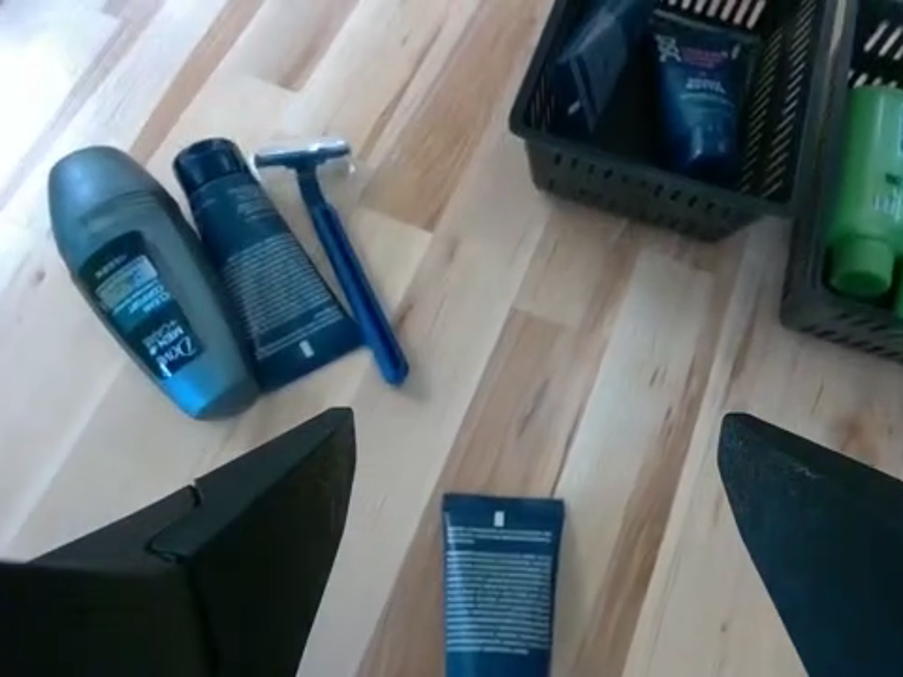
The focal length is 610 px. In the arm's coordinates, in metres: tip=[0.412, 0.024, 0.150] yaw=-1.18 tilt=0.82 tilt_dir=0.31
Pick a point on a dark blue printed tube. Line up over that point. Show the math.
Dark blue printed tube: at (503, 533)
Going straight down, the gripper lands at: (482, 548)
Gap right in the image ≈ 0.008 m
Gap up in the image ≈ 0.006 m
Image right, in the arm's axes = (cos(yaw), sin(yaw)) = (cos(-1.18), sin(-1.18)) = (0.381, -0.925)
Image up, in the arm's axes = (-sin(yaw), cos(yaw)) = (0.925, 0.381)
Move = gap right × image right + gap up × image up = 0.008 × (0.381, -0.925) + 0.006 × (0.925, 0.381) = (0.009, -0.005) m
New position = tip + move = (0.412, 0.024) + (0.009, -0.005) = (0.421, 0.019) m
Distance to move = √(0.009² + (-0.005)²) = 0.010 m
Lined up already (within 0.02 m)? 0.010 < 0.02, so yes
